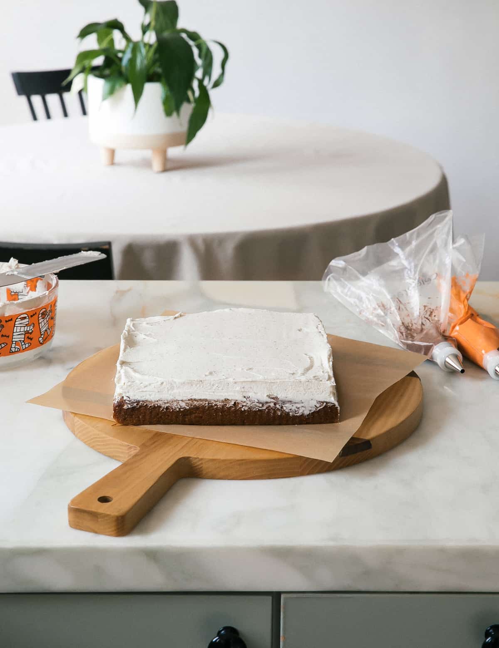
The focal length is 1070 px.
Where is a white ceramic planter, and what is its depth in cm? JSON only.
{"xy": [133, 122], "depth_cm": 203.1}
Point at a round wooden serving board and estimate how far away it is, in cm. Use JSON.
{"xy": [214, 460], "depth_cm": 92.3}
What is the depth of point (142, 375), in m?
0.986
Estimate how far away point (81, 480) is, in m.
0.925
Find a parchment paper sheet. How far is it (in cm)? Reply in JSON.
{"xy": [300, 440], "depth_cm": 94.9}
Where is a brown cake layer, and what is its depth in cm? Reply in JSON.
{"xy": [216, 413], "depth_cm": 96.8}
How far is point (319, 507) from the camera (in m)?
0.899
